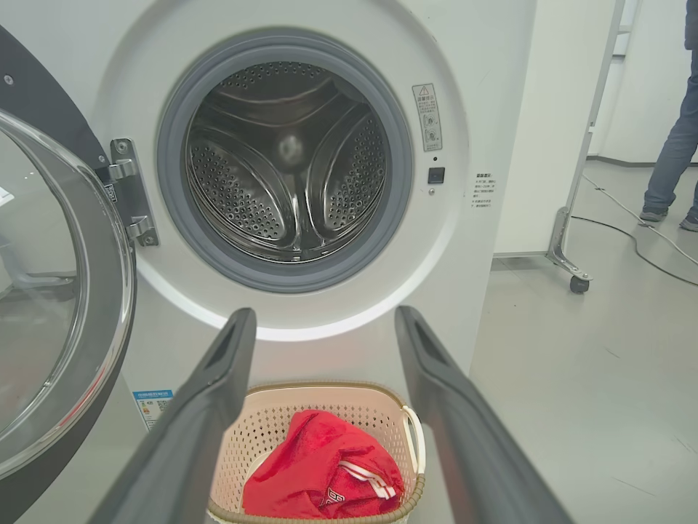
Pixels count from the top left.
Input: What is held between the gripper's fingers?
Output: Nothing; the gripper is open.
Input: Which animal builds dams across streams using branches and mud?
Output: The beaver
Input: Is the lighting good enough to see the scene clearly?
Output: Yes, the scene is brightly and fairly evenly lit, though it looks slightly hazy.
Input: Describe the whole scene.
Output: A white front-loading washing machine stands with its round door swung open to the left, showing an empty metal drum. Below the opening is a light-coloured basket with red fabric in it, between two dark gripper fingers. On the right are a pale grey floor with cables, a white panel on a wheeled stand, and part of a person's legs.
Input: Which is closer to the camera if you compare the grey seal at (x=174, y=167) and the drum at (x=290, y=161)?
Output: The grey seal.
